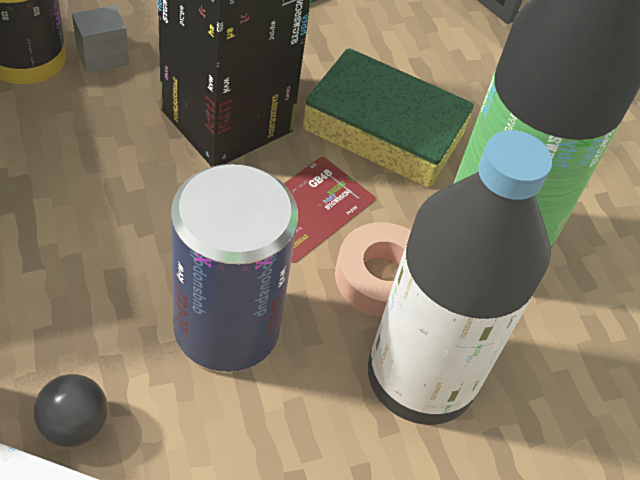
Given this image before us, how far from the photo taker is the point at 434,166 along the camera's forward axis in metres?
0.631

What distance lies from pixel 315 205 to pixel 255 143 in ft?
0.217

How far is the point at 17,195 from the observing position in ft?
1.975

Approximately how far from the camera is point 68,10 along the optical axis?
2.359ft

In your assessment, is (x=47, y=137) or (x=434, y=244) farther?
(x=47, y=137)

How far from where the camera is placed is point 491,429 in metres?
0.540

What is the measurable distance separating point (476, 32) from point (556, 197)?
11.25 inches

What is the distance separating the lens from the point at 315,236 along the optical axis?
61.1cm

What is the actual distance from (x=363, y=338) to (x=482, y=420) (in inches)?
3.50

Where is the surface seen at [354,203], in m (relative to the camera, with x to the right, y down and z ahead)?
(0.024, -0.026, 0.632)

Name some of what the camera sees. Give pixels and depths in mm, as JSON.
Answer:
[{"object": "block", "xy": [100, 39], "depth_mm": 659}, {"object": "bottle", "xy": [463, 283], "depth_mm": 424}]

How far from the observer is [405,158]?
2.095ft

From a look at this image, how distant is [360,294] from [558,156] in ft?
0.500

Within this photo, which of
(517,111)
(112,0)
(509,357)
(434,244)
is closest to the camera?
(434,244)

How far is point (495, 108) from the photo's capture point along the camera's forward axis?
50.2 cm

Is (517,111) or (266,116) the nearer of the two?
(517,111)

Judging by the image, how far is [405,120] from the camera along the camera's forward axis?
0.645 m

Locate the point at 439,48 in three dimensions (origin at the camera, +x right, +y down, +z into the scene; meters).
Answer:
(0.100, -0.160, 0.746)
